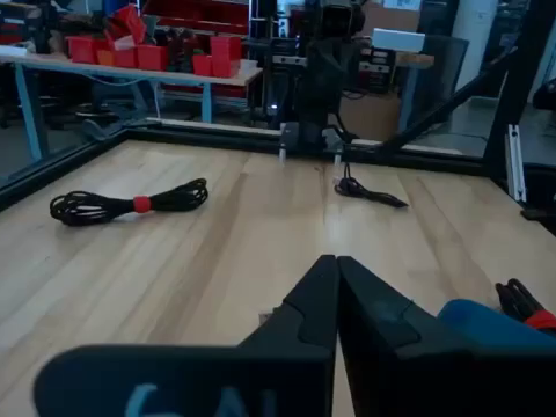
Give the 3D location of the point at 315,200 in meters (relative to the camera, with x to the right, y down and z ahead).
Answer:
(0.058, -0.011, 0.564)

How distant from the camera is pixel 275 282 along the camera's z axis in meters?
0.377

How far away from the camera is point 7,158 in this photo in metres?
3.040

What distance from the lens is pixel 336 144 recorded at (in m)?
0.735

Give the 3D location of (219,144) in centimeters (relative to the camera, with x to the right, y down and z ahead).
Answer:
(-11.5, -12.8, 76.2)

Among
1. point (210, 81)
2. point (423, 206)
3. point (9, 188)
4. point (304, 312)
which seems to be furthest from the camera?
point (210, 81)

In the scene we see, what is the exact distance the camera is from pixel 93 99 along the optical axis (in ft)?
12.155

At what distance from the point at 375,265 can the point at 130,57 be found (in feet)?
7.282

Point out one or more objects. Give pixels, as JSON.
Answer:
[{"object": "red tie", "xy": [143, 204]}]

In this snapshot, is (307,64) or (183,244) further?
(307,64)

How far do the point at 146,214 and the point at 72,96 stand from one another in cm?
411.6

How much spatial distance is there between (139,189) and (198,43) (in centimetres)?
201.2

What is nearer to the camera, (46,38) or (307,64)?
(307,64)

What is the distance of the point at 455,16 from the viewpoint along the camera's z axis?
3.430 m

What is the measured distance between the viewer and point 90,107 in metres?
3.852

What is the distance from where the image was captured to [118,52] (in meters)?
2.157

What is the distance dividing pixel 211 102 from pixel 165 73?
432 mm

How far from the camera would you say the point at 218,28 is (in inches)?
173.64
